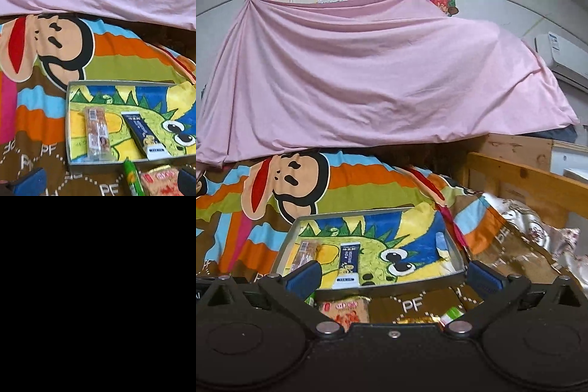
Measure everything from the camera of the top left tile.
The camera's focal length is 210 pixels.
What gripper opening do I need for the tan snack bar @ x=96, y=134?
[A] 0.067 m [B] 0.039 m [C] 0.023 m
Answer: B
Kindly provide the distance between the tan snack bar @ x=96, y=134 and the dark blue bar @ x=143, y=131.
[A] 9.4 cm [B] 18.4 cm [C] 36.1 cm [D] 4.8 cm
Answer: A
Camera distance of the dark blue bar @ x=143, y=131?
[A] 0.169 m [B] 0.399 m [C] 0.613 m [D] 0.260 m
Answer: B
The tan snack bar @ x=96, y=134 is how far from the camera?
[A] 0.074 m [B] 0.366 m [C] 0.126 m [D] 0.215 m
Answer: B
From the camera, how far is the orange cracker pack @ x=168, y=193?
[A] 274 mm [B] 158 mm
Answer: A
